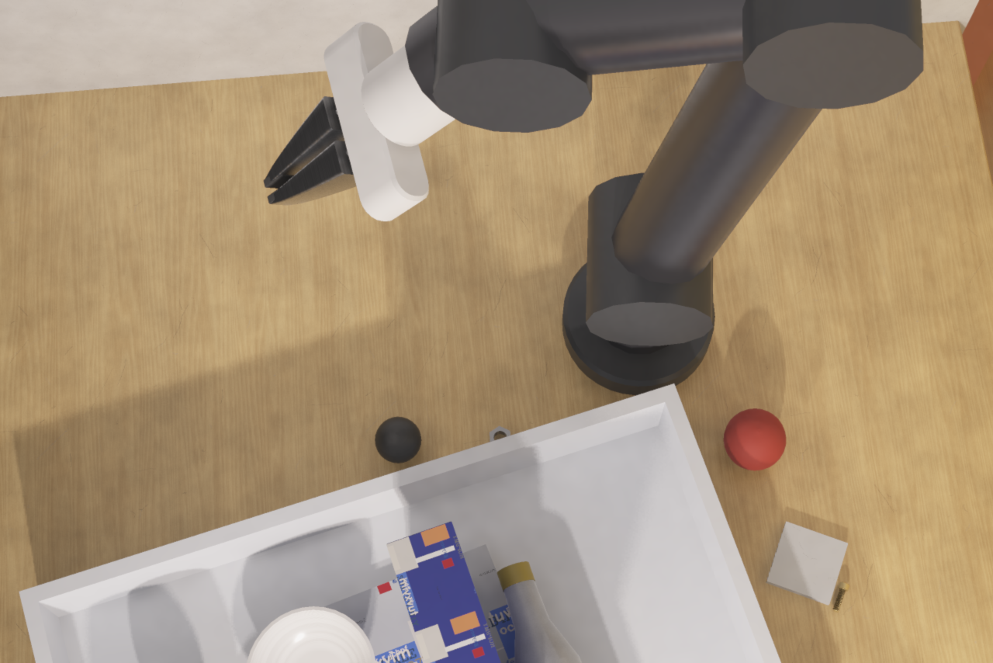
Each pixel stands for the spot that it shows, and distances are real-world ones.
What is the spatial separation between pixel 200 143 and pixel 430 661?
2.027 feet

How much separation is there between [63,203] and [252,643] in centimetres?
47.9

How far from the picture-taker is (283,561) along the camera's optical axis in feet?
5.150

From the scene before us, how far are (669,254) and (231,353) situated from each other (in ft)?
1.566

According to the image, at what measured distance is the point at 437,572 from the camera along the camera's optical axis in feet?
4.587

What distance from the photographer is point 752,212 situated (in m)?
1.689

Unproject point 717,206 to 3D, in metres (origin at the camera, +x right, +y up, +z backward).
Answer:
(0.164, 0.093, -1.285)

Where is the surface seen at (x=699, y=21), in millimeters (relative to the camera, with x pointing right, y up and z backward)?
(126, 193, -1079)

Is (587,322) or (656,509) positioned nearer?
(587,322)

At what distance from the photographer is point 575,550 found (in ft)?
5.158

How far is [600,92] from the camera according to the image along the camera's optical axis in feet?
5.689

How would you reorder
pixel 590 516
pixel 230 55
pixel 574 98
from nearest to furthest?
1. pixel 574 98
2. pixel 590 516
3. pixel 230 55

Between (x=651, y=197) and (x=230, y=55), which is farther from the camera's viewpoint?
(x=230, y=55)

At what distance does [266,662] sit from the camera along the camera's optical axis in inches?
59.35

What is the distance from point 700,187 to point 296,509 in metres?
0.484

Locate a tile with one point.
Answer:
[807, 563]

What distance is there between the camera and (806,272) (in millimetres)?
1667

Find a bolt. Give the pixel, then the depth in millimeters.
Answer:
(840, 596), 1553 millimeters

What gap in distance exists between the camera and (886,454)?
160.5 cm
